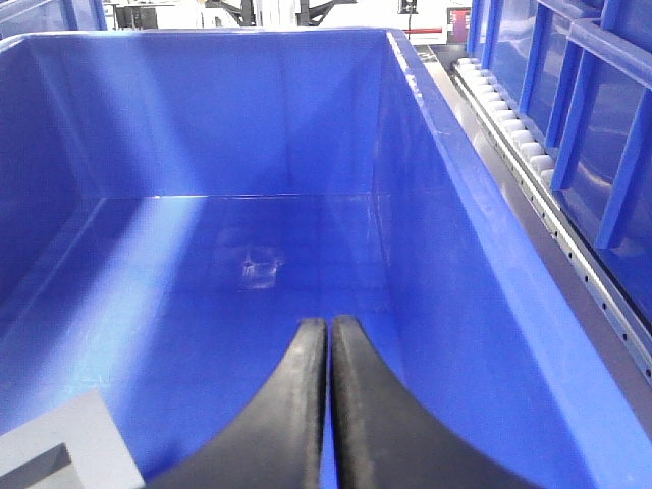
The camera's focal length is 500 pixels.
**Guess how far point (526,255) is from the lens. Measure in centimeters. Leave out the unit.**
18.3

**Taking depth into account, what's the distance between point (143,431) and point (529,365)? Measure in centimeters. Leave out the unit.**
25.2

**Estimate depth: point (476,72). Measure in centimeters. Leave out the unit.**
84.1

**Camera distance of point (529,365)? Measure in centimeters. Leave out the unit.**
14.9

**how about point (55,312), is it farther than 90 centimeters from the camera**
Nope

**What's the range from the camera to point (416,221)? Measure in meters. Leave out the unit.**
0.315

